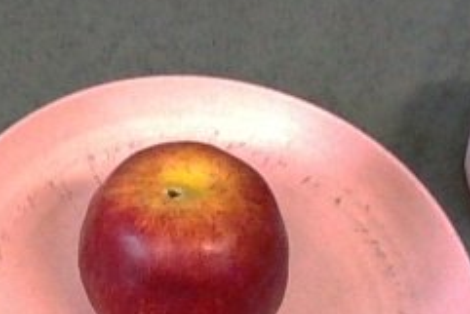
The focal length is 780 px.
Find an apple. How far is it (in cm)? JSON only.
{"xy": [184, 252], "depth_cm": 26.5}
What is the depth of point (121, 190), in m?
0.28
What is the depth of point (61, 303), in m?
0.32
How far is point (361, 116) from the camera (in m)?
0.41
